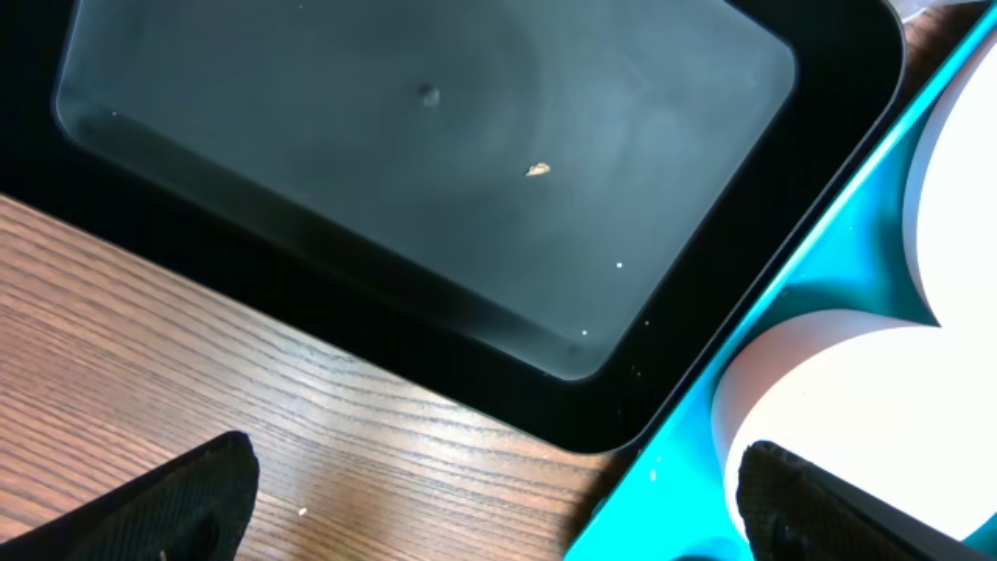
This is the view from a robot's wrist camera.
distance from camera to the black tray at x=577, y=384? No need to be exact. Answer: Approximately 24 cm.
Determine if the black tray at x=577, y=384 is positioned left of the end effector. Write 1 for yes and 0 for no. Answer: 0
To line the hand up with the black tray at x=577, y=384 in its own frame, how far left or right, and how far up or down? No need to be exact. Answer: Right: 4 cm, down: 7 cm.
